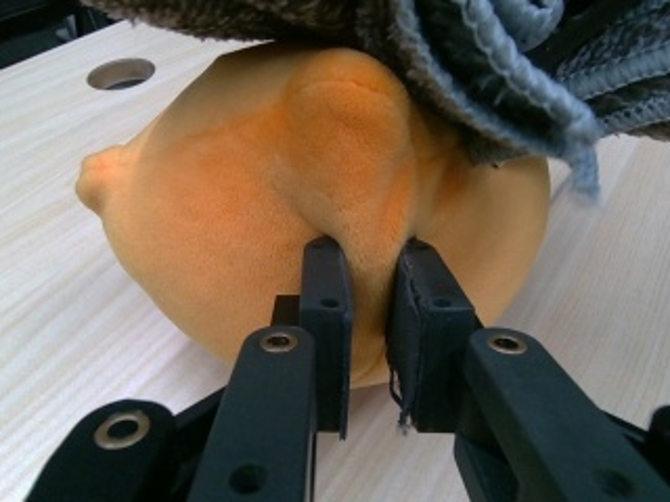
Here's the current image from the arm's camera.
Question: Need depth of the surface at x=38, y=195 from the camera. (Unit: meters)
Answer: 0.246 m.

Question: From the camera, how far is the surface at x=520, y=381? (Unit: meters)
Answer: I'd estimate 0.063 m.

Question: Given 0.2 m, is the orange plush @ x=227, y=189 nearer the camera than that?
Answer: yes

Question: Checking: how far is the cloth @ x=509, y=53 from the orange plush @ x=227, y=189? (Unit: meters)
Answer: Just about 0.064 m.

